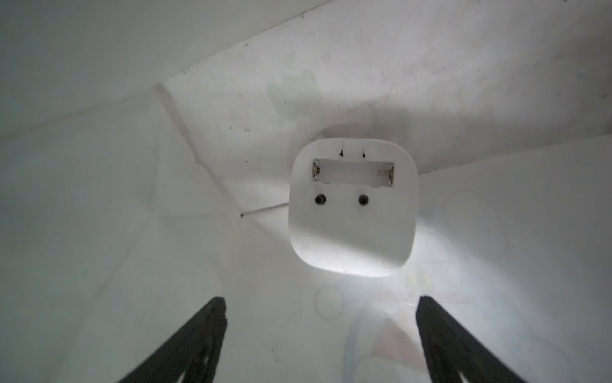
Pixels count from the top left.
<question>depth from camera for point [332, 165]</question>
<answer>~13.8 cm</answer>
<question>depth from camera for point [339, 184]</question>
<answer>~13.5 cm</answer>
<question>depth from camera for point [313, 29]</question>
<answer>~11.5 cm</answer>
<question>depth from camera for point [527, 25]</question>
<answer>~11.0 cm</answer>
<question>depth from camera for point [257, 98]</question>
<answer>~14.2 cm</answer>
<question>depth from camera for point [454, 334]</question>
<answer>~7.2 cm</answer>
